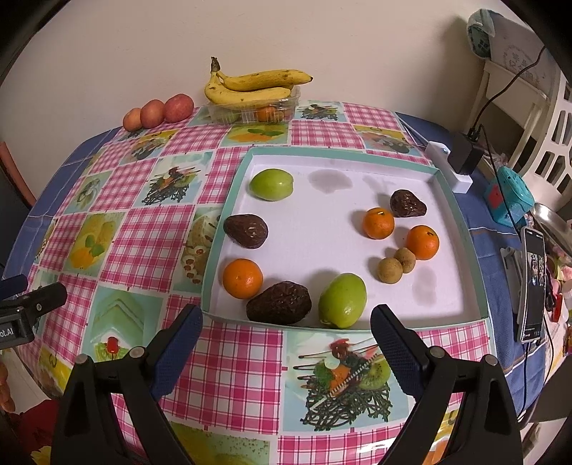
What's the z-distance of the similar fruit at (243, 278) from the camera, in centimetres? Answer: 18.3 centimetres
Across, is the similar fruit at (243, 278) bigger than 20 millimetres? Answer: yes
